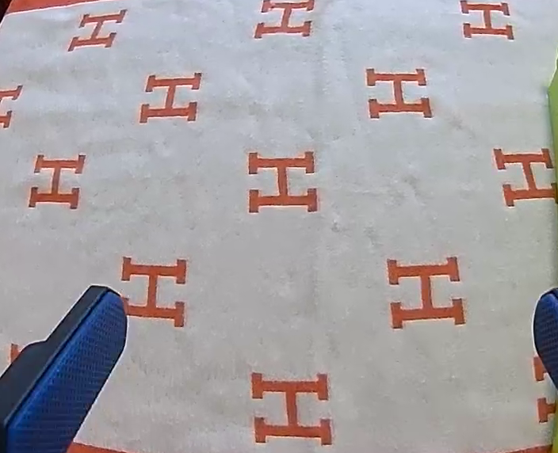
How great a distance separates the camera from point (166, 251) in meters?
0.315

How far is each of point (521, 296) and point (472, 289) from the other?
34 millimetres

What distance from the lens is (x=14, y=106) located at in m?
0.372

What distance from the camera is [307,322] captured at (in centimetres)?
29.1

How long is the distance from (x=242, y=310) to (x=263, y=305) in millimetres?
13

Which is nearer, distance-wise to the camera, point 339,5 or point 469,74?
point 469,74

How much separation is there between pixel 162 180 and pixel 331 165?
0.385 ft

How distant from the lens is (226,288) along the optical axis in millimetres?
303

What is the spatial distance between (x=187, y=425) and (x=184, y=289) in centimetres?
8.6

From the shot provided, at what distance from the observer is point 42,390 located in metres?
0.081

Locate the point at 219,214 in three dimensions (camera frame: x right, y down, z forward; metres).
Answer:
(-0.039, -0.008, 0.320)

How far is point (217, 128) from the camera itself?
1.124 ft

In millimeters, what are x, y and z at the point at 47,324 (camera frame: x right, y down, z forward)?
(-159, 71, 304)

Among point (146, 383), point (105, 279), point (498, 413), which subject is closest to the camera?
point (498, 413)

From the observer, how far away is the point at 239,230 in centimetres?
31.5

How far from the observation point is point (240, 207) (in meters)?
0.321

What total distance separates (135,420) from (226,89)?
0.241m

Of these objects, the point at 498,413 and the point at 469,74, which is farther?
the point at 469,74

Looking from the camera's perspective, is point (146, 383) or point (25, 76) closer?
point (146, 383)

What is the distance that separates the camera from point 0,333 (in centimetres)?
30.5

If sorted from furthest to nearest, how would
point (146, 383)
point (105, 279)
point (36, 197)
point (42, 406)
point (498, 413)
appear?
point (36, 197)
point (105, 279)
point (146, 383)
point (498, 413)
point (42, 406)

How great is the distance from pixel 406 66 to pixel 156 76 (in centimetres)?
19.6

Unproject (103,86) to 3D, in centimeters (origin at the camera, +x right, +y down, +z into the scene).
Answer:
(-14.5, -10.9, 36.7)
